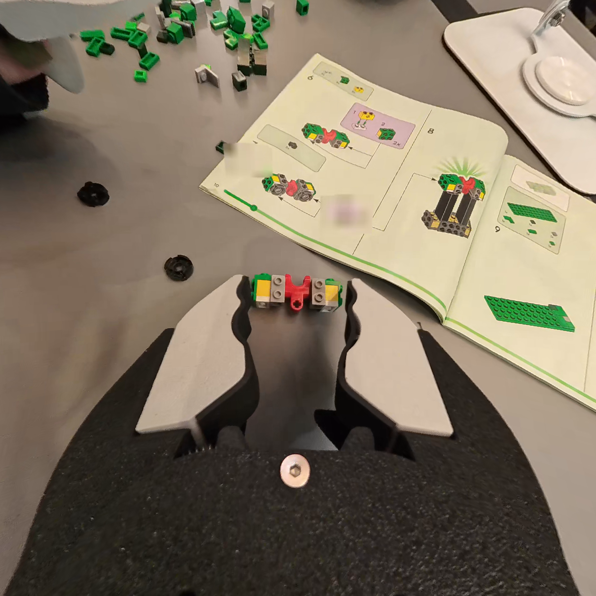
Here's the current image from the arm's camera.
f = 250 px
Operator: Seen from the camera, which is farther off, the booklet at (403, 200) or the point at (544, 87)?
Robot: point at (544, 87)
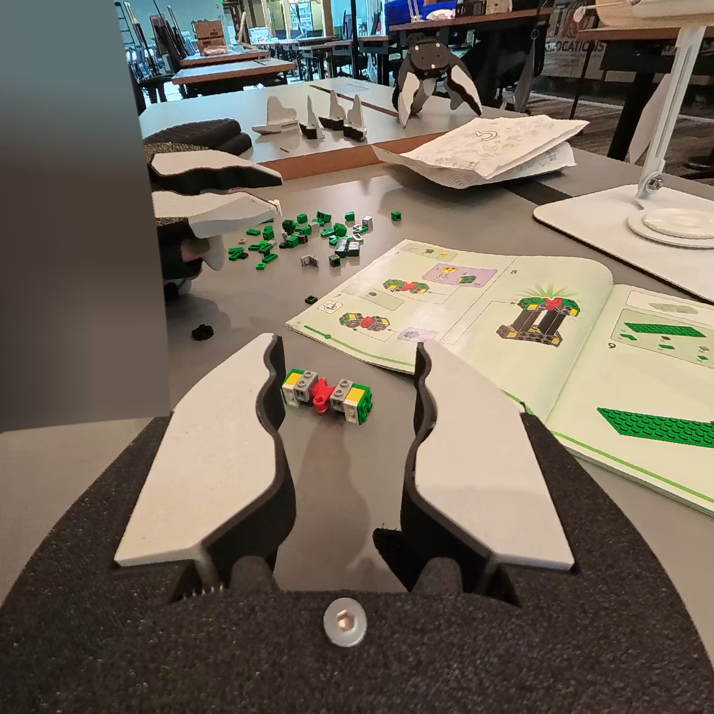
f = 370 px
Operator: Seen from the camera, which is farther off, the tabletop at (276, 305) or the booklet at (528, 332)?
Robot: tabletop
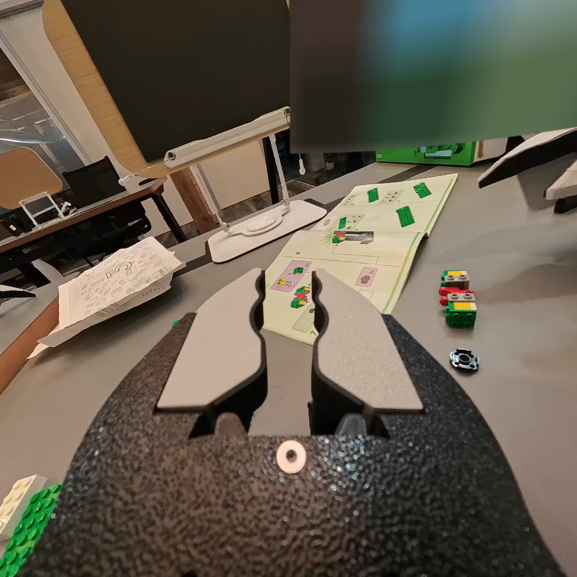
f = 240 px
Operator: Seen from the camera, which is farther off, the open instruction booklet at (368, 249) or the grey counter at (515, 390)?
Robot: open instruction booklet
